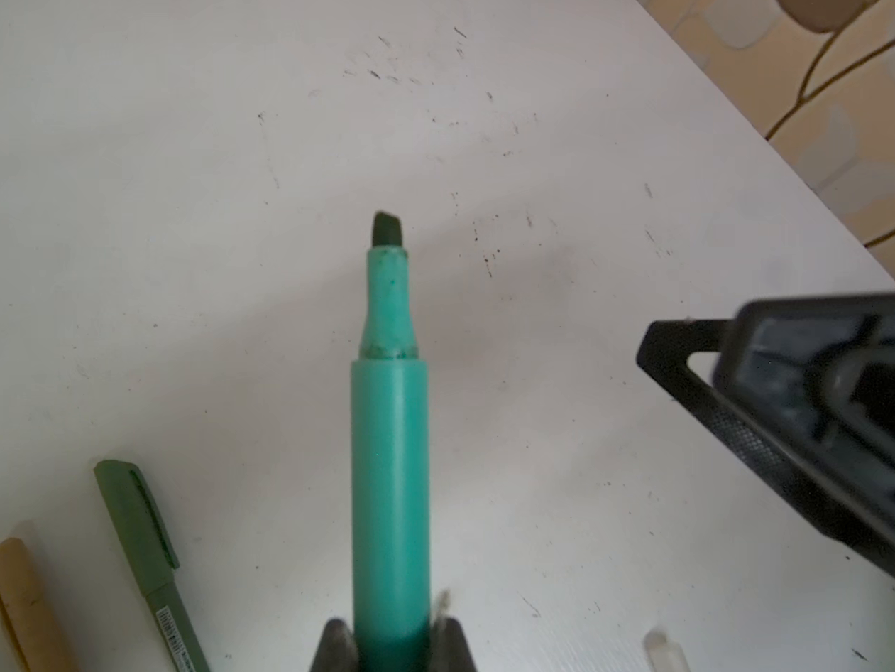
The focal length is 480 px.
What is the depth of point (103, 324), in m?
0.238
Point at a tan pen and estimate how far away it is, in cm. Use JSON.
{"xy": [28, 619], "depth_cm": 18.0}
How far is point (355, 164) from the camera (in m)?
0.313
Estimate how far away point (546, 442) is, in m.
0.269
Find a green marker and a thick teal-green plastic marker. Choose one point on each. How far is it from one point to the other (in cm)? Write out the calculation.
Green marker: at (136, 518), depth ≈ 20.2 cm
Thick teal-green plastic marker: at (392, 598), depth ≈ 9.0 cm
Difference across the image ≈ 11.0 cm
Depth difference = 20.2 - 9.0 = 11.2 cm
Straight-line distance = √(difference across the image² + depth difference²) = √(11.0² + 11.2²) = 15.7 cm
